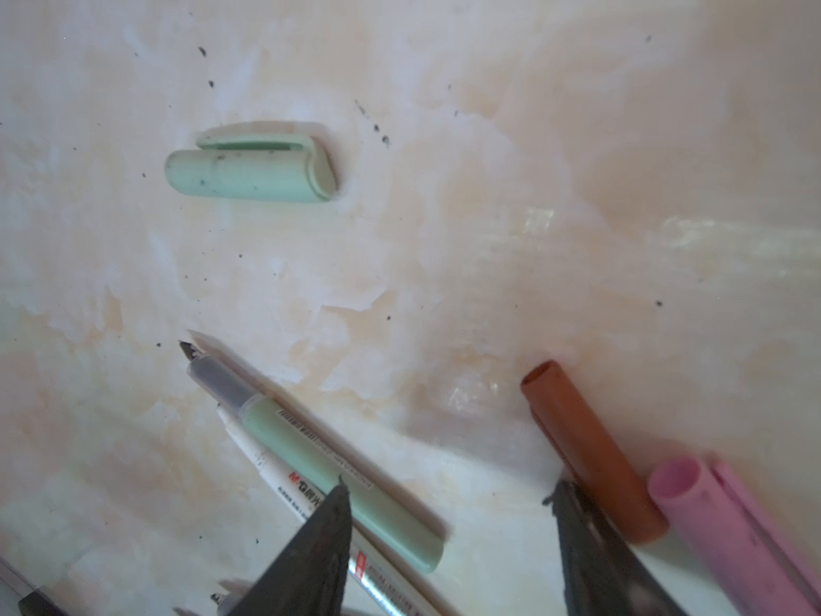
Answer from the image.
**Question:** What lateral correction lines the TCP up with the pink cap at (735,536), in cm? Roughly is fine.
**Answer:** right: 6 centimetres

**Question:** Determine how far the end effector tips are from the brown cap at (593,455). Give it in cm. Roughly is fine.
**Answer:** 4 centimetres

